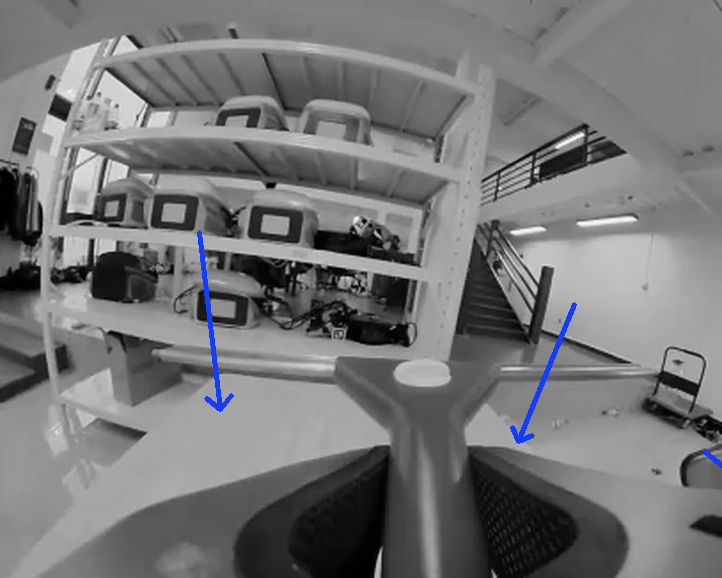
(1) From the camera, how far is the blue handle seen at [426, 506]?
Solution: 0.07 metres.
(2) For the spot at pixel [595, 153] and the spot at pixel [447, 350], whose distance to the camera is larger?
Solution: The spot at pixel [595, 153].
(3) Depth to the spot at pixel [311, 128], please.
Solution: 1.09 metres.
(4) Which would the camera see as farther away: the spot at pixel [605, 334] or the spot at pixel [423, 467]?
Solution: The spot at pixel [605, 334].
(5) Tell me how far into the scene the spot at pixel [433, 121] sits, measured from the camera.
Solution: 1.34 metres.
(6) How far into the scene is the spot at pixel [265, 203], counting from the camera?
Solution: 1.17 metres.
